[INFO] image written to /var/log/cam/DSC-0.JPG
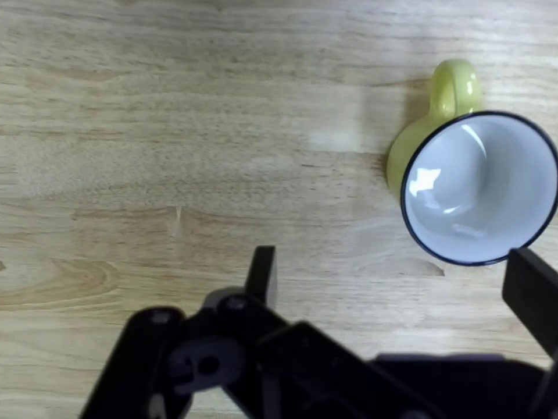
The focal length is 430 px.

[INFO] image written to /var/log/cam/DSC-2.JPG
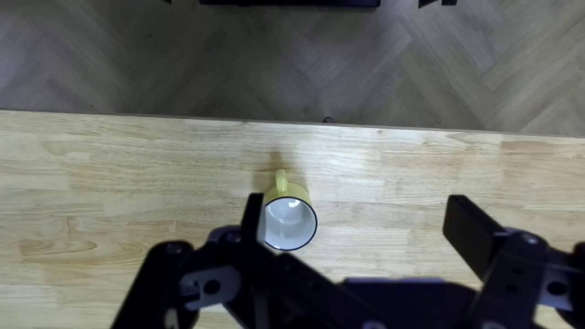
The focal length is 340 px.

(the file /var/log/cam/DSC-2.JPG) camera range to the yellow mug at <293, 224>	61.3 centimetres
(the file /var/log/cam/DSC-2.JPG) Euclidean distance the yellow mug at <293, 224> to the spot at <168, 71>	88.1 centimetres
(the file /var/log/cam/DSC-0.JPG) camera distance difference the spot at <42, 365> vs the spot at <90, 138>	6.4 centimetres
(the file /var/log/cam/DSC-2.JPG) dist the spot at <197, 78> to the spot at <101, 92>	35.6 centimetres
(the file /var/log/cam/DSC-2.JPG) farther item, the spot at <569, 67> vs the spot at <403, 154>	The spot at <569, 67>
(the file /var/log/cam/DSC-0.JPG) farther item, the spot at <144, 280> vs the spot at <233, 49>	The spot at <144, 280>
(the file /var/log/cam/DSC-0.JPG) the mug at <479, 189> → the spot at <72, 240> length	33.1 centimetres
